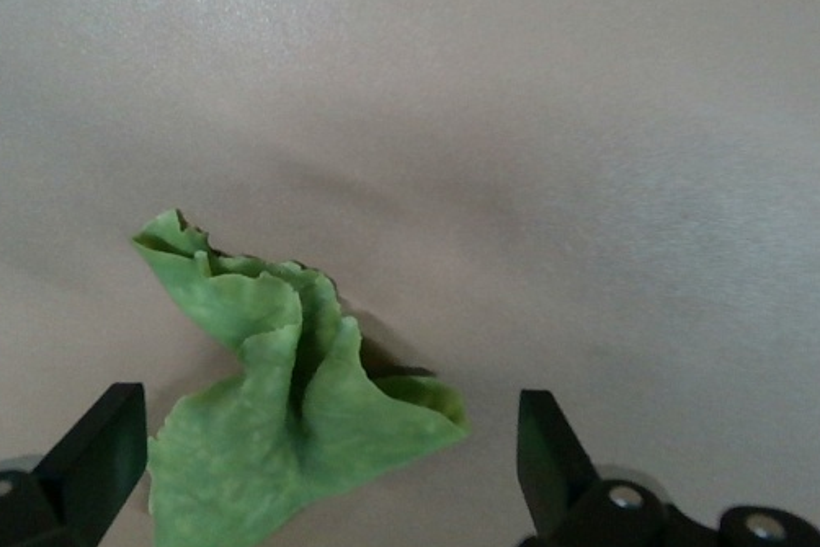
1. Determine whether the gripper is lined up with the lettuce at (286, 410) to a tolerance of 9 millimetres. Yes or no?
No.
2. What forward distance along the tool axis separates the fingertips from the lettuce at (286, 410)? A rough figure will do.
0.04 metres.
